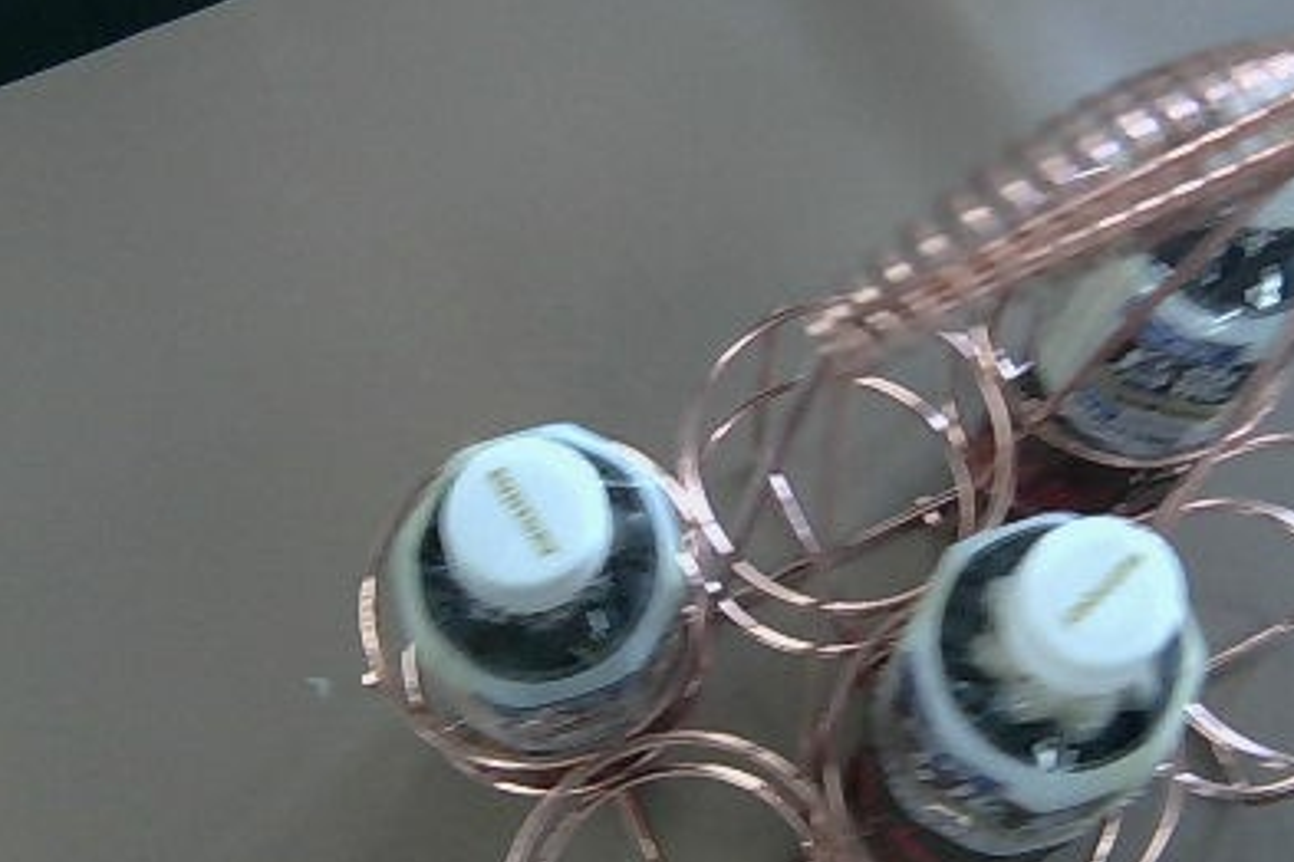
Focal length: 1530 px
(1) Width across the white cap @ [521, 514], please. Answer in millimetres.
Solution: 34mm
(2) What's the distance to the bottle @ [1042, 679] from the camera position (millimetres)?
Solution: 296mm
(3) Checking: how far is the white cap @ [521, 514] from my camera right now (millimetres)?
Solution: 314mm
